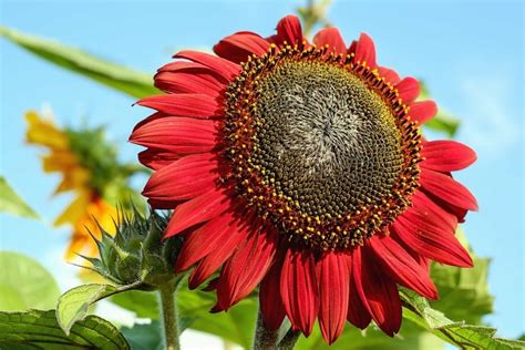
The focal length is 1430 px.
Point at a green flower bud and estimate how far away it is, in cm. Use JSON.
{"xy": [136, 251], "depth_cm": 57.4}
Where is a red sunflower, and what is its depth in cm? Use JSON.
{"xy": [304, 178], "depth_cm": 56.7}
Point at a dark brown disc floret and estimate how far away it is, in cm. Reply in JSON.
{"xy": [319, 146], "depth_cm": 56.8}
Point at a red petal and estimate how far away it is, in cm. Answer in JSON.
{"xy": [332, 294], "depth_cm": 56.2}
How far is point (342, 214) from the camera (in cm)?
57.3
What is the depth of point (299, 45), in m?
0.609
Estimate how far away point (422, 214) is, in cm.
59.5
